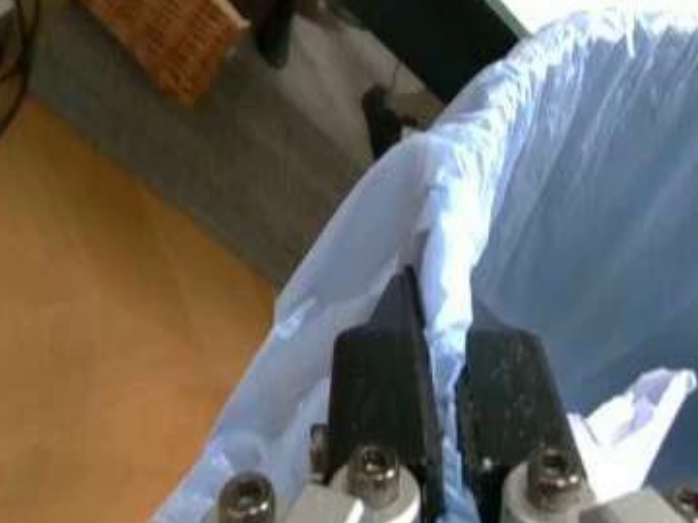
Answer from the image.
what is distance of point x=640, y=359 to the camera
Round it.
About 23 cm

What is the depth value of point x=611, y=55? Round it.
About 17 cm

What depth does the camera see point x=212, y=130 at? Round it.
About 111 cm

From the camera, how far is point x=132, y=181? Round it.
About 109 cm

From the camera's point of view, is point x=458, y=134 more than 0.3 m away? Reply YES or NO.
NO

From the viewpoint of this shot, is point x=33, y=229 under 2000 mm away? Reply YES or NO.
YES

